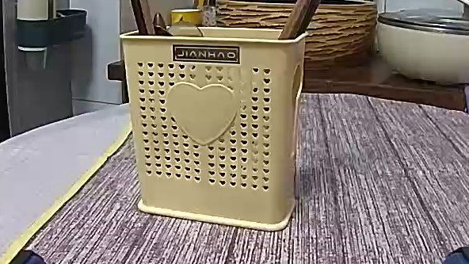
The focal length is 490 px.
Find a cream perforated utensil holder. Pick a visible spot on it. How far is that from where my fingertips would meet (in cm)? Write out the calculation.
Where the fingertips would meet: at (247, 245), depth ≈ 12.9 cm
Cream perforated utensil holder: at (214, 101), depth ≈ 37.1 cm
Forward = object depth − fingertip depth = 37.1 − 12.9 = 24.2 cm
Right of the fingertips ≈ -2.3 cm
Down from the fingertips ≈ -4.3 cm
Straight-line distance = √(forward² + right² + down²) = √(24.2² + (-2.3)² + (-4.3)²) = 24.7 cm
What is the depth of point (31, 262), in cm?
9.7
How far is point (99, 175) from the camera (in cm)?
49.1
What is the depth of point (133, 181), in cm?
48.0
